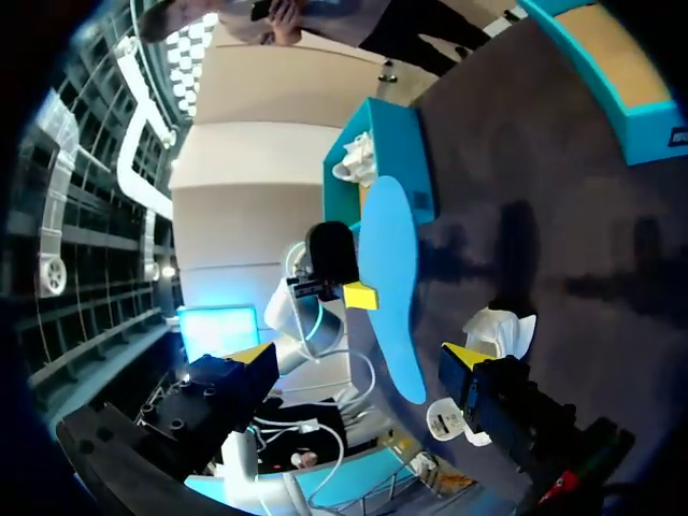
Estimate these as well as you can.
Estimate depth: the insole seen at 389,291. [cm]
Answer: 22 cm
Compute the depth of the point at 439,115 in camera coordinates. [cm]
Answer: 41 cm
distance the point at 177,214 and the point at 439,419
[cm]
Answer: 194 cm
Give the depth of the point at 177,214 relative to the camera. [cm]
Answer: 130 cm
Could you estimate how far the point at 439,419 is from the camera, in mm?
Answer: 264 mm
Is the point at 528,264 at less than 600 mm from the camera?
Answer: Yes
